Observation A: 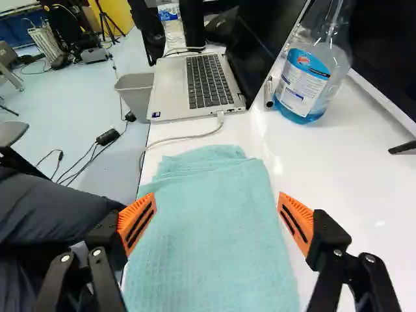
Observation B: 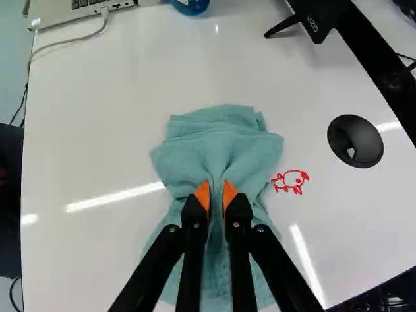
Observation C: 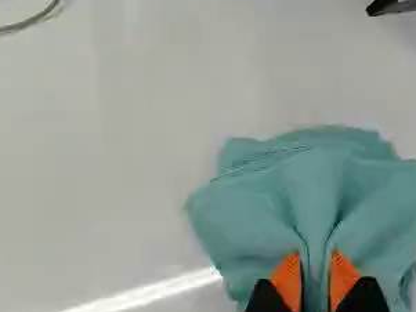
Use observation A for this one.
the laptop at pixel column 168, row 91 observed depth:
394 mm
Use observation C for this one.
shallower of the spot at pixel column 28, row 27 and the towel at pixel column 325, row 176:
The towel at pixel column 325, row 176
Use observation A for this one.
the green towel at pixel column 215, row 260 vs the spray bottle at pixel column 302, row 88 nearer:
The green towel
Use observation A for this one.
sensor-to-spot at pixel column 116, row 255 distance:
114 mm
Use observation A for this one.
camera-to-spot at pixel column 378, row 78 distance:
309 mm
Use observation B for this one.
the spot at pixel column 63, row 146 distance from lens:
242 mm
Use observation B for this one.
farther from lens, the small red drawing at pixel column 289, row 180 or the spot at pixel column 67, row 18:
The spot at pixel column 67, row 18
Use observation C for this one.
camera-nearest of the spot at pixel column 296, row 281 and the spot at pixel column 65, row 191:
The spot at pixel column 296, row 281
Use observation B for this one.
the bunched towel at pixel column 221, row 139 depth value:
205 mm
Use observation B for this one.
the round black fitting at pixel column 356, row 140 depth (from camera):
233 mm
